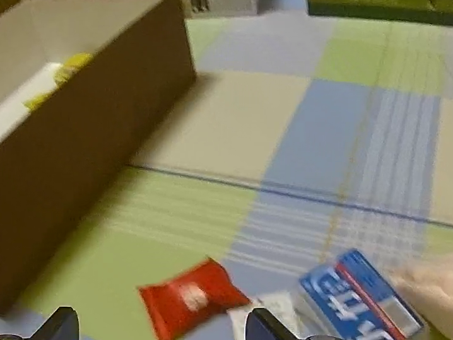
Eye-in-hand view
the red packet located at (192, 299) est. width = 3.7 cm
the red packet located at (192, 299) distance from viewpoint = 31.1 cm
